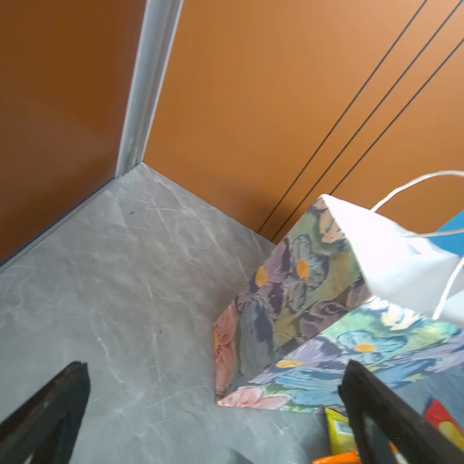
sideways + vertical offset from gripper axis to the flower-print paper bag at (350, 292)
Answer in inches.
To center the flower-print paper bag at (350, 292) on the tool axis, the gripper moves 4.0 in to the right and 1.7 in down.

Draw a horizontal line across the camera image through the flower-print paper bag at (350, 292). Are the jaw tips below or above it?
In the camera image, the jaw tips are below the flower-print paper bag at (350, 292).

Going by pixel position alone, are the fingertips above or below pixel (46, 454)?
In the 2D image, the fingertips are above pixel (46, 454).

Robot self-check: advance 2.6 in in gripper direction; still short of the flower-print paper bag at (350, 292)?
yes

